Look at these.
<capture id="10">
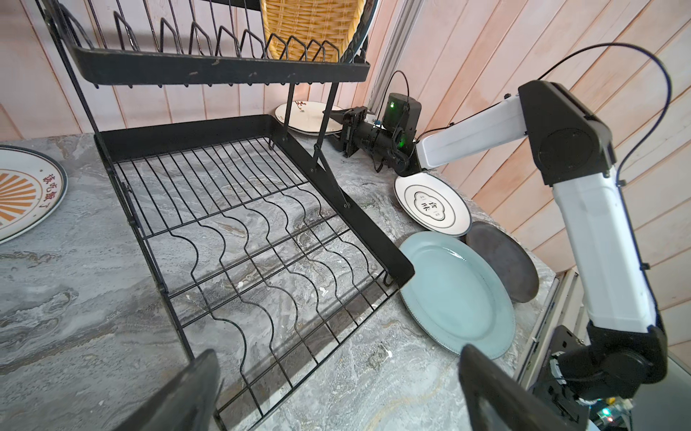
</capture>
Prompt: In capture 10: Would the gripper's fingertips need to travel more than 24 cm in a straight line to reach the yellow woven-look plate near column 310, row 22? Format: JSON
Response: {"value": true}

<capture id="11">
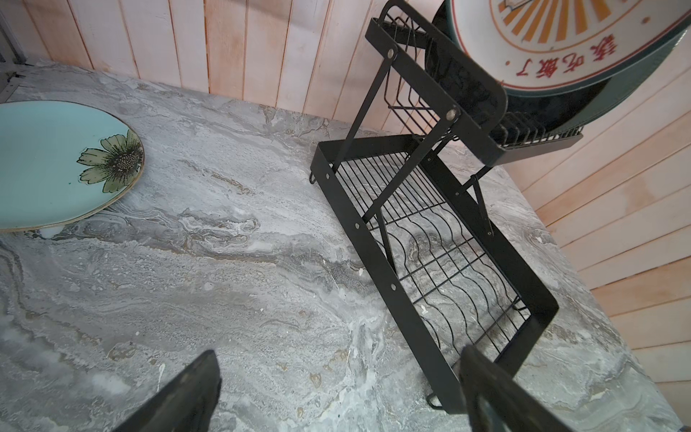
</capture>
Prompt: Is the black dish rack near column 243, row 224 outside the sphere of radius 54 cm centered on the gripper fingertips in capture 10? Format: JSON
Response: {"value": false}

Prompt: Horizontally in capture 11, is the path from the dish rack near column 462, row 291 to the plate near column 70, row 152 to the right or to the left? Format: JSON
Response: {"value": "left"}

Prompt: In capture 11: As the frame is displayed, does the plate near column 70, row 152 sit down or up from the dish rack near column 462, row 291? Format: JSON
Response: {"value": "up"}

